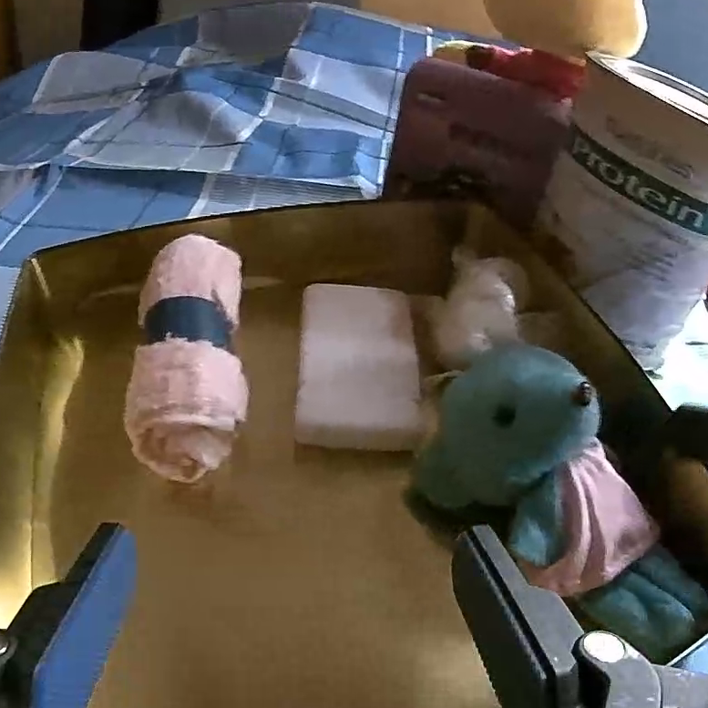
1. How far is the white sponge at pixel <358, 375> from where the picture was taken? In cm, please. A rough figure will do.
It's 26 centimeters away.
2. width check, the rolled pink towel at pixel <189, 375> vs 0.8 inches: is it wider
yep
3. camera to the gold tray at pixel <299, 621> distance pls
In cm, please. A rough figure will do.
Looks like 20 centimeters.
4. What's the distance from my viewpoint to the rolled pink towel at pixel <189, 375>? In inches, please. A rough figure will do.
9 inches, roughly.
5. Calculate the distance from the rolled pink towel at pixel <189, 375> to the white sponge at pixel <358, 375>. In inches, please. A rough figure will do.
I'd say 3 inches.
